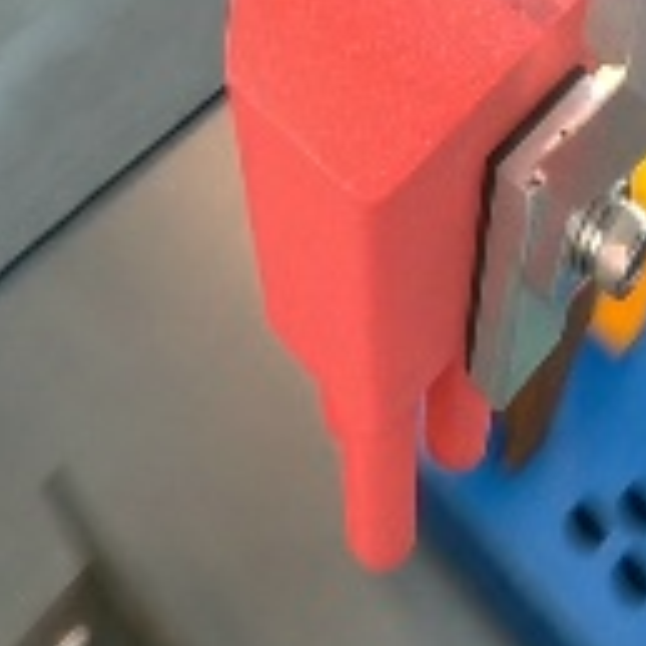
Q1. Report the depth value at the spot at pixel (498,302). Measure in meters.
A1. 0.122 m

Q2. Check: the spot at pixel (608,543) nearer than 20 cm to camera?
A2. no

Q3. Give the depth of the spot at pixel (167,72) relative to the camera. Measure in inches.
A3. 20.5 in

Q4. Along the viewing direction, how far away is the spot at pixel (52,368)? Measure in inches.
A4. 17.6 in

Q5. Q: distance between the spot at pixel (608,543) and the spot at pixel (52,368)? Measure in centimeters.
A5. 30.4 cm

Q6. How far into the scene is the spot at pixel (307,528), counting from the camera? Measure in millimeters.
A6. 401 mm

